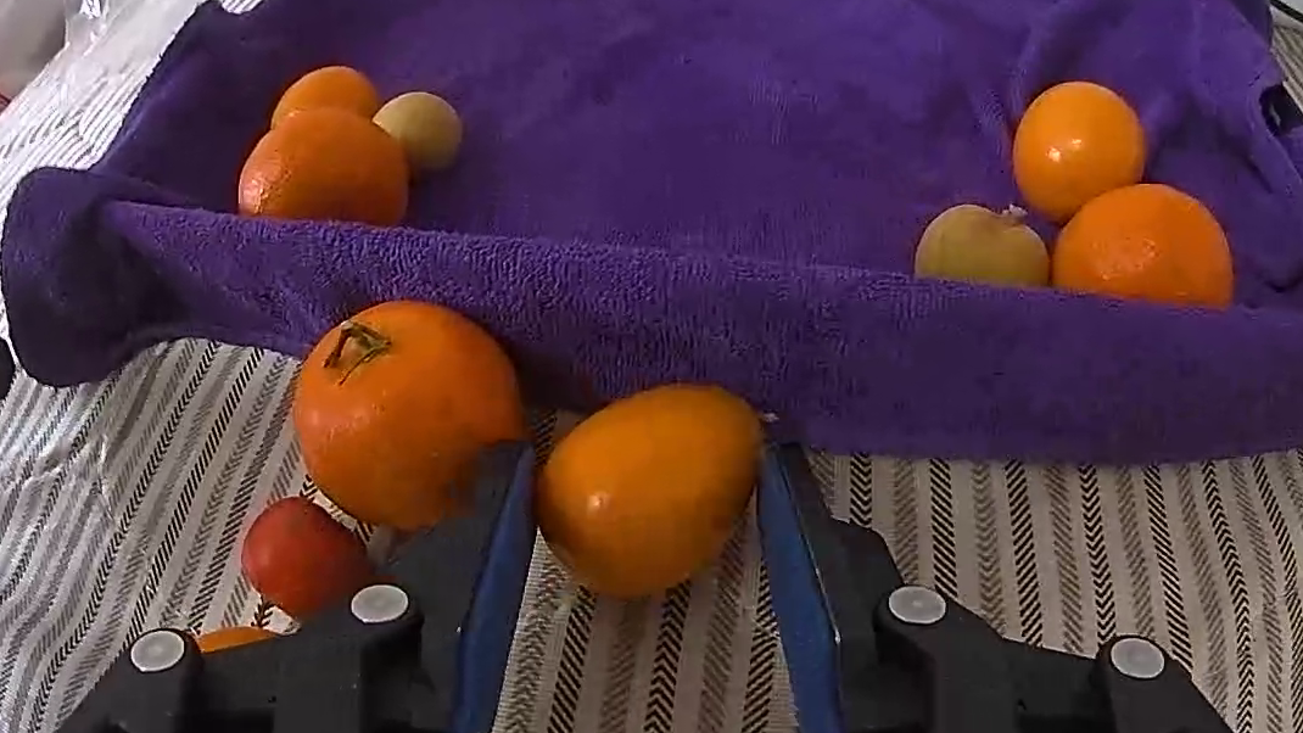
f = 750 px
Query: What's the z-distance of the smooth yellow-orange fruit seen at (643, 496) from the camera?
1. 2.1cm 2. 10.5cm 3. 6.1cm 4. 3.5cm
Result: 2. 10.5cm
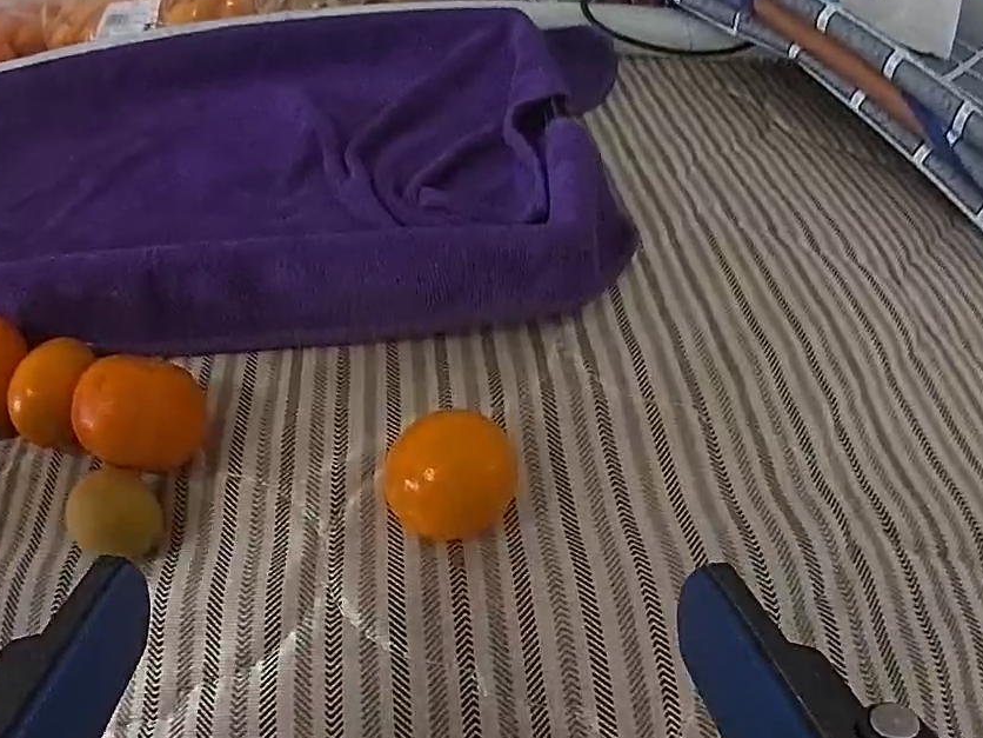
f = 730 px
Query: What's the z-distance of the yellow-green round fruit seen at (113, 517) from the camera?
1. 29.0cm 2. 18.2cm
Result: 2. 18.2cm
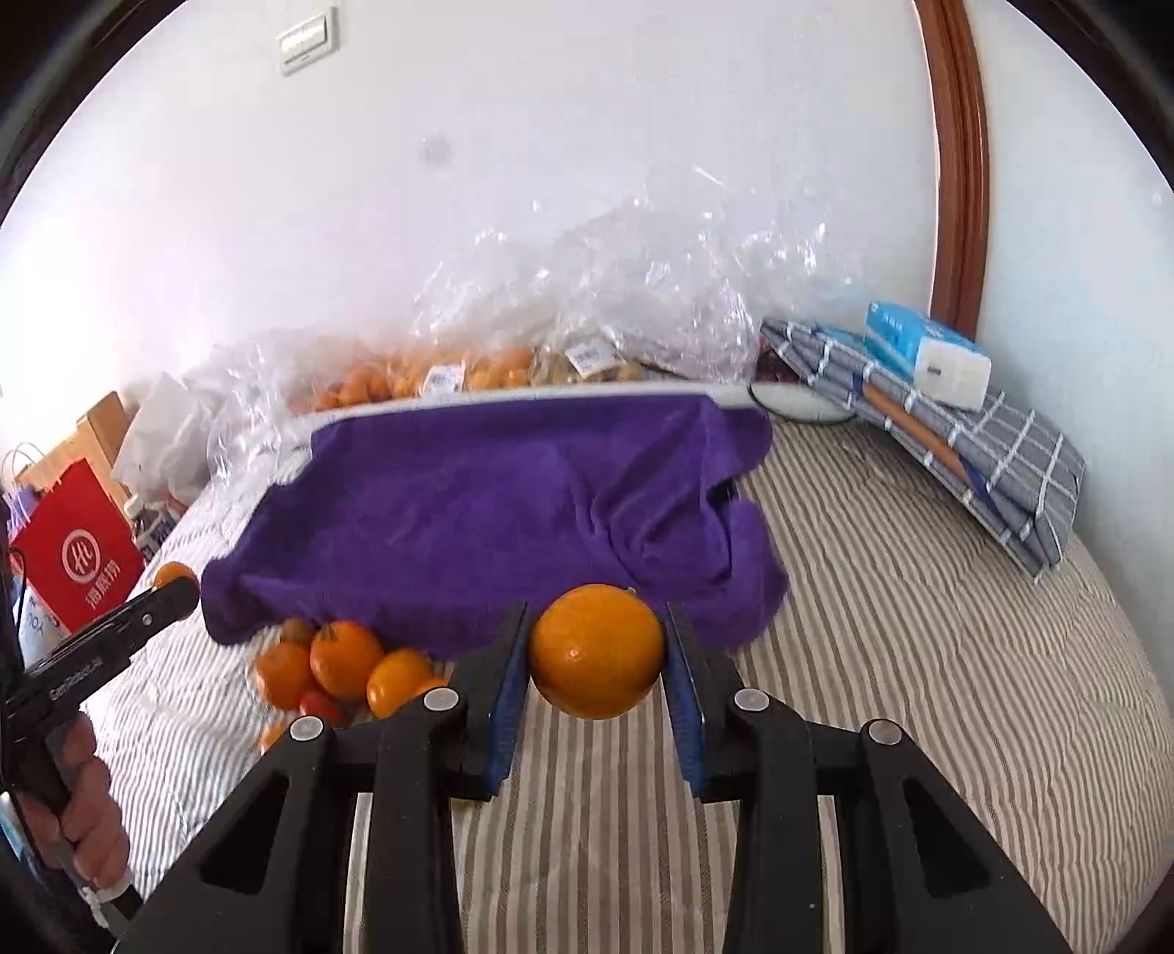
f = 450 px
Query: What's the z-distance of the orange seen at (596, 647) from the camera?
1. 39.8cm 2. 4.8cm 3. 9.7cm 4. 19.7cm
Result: 3. 9.7cm
